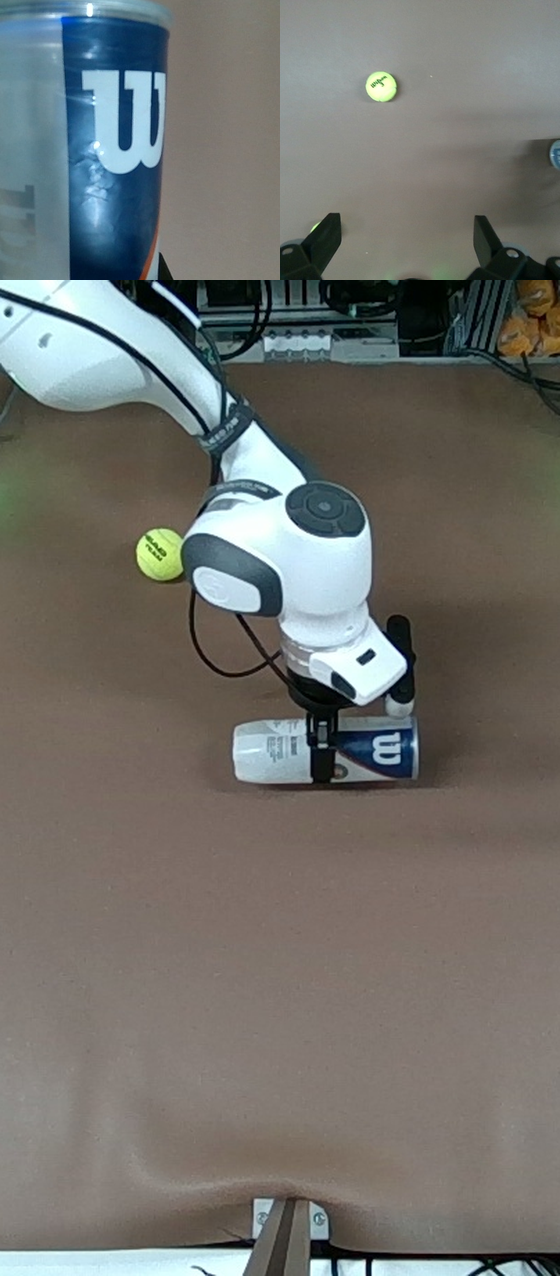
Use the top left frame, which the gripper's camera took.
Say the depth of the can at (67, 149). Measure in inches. 4.0
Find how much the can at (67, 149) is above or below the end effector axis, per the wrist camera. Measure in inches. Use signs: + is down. -2.6
